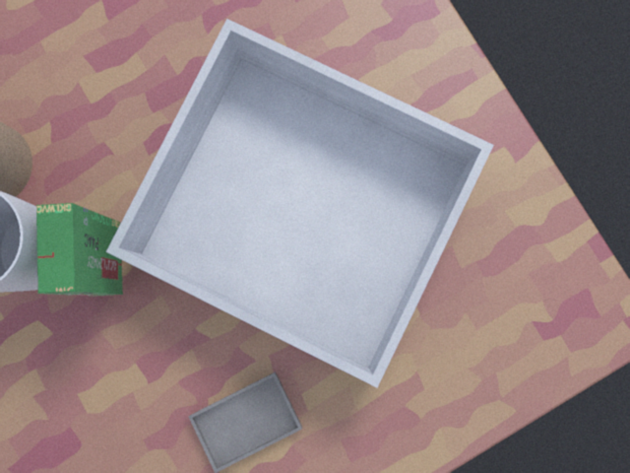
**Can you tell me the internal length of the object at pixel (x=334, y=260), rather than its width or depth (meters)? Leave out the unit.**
0.21

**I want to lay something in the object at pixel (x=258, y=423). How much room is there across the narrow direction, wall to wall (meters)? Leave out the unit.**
0.05

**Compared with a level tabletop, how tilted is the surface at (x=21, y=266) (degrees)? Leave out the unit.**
89

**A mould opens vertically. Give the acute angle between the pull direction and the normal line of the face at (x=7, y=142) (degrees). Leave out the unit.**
90

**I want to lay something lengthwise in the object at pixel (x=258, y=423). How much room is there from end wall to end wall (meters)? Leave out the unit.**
0.07

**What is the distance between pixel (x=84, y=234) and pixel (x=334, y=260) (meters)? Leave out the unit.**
0.20

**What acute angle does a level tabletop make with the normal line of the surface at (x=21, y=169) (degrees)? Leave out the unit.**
1

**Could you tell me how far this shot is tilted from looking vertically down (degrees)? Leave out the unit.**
6

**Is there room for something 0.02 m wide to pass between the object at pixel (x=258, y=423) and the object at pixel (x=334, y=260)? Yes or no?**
yes

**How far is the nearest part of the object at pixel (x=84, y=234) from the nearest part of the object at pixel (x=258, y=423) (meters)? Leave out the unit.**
0.12

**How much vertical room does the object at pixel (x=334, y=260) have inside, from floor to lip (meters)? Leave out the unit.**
0.07

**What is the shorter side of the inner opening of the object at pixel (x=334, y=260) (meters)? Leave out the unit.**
0.19

